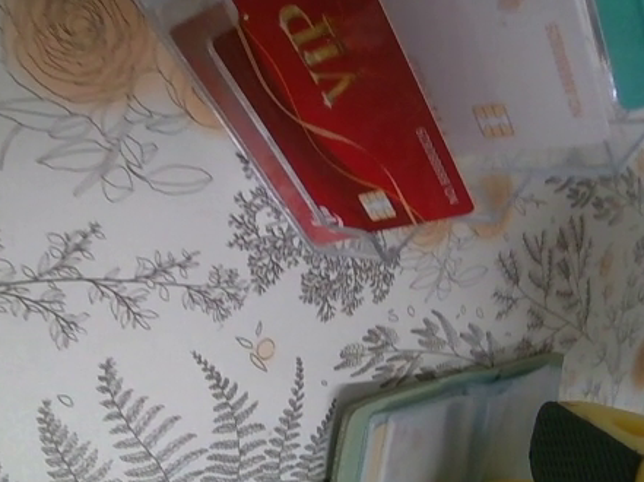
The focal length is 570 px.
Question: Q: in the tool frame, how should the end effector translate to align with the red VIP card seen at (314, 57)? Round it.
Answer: right: 2 cm / up: 5 cm

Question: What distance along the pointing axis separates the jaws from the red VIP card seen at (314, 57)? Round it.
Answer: 8 cm

